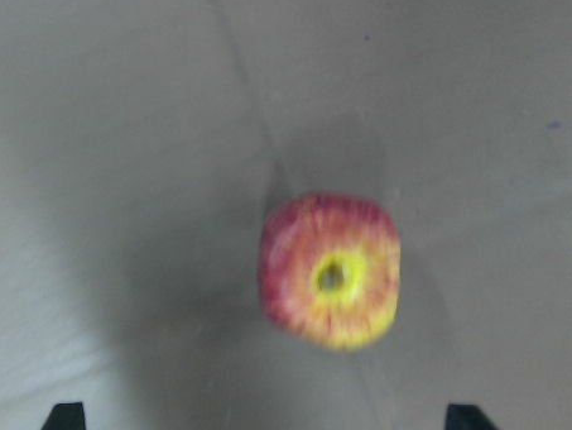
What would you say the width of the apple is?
roughly 2.5 inches

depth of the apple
roughly 10.6 inches

